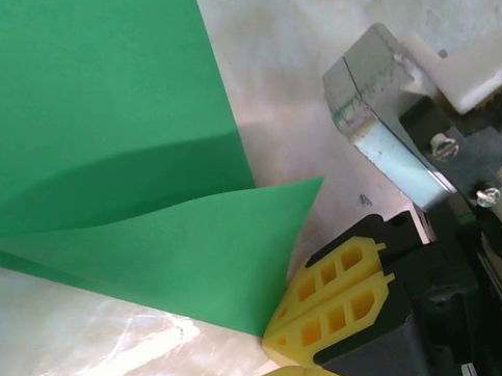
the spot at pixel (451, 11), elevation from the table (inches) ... 0.0
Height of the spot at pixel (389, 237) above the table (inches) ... 1.9
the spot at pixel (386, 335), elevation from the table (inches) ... 2.5
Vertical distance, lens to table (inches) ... 5.0
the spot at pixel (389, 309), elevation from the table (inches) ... 2.4
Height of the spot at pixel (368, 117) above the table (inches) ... 2.9
